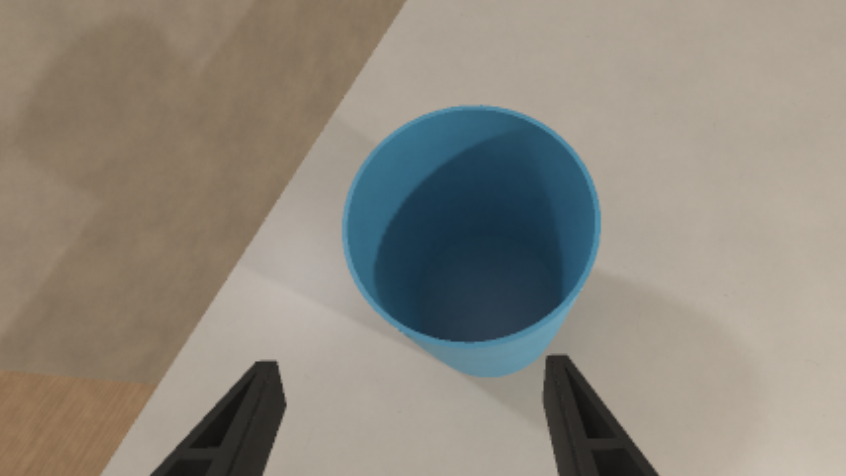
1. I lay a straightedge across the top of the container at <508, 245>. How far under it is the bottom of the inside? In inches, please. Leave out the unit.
6.1
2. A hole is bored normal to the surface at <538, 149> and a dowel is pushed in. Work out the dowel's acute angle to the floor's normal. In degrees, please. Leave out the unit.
90
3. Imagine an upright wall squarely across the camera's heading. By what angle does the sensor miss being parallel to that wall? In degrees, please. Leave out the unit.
69
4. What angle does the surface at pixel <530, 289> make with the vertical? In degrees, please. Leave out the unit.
90
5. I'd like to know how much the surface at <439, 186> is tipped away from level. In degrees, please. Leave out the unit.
90
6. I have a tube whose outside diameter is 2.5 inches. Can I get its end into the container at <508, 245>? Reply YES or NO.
YES
